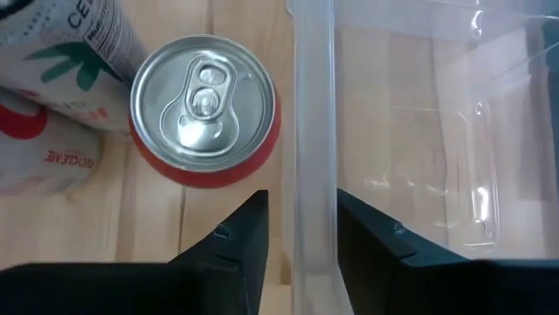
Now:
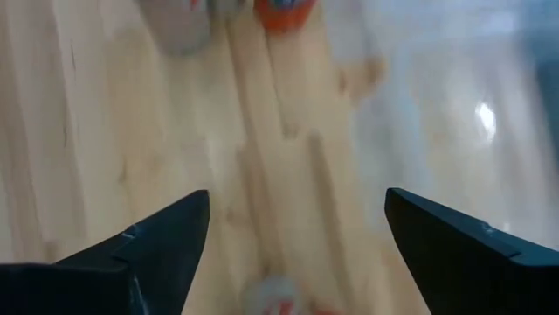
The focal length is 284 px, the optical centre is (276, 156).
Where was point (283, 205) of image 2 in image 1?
out of view
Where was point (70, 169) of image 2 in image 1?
out of view
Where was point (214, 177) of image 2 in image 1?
out of view
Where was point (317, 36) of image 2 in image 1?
hidden
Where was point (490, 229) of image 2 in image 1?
on the gripper
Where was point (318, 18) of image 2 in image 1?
[269, 166]
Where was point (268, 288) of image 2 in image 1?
out of view
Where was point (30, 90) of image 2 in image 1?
out of view
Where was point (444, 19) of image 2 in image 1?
[451, 194]
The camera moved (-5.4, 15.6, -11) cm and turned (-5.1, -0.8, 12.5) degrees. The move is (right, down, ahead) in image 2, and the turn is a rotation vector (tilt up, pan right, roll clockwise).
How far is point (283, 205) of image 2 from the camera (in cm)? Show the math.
Same point in image 1: out of view, so can't triangulate
Depth: about 32.2 cm
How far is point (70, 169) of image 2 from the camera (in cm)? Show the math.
Same point in image 1: out of view, so can't triangulate
Depth: about 29.2 cm
